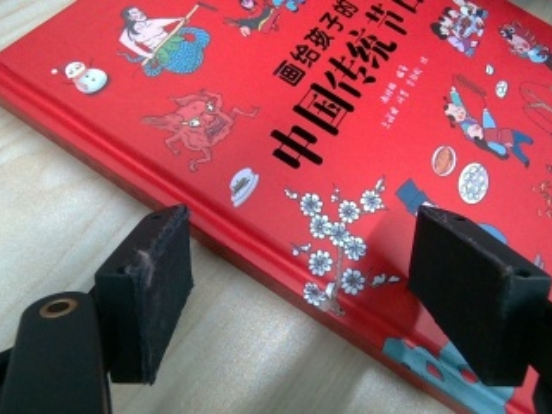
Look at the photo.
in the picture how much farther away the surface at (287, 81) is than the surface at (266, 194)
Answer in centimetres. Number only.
2.1
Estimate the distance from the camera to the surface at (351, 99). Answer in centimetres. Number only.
13.3
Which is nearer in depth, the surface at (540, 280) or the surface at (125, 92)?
surface at (540, 280)
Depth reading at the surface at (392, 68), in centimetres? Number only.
14.3
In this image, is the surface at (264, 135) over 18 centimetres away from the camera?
no
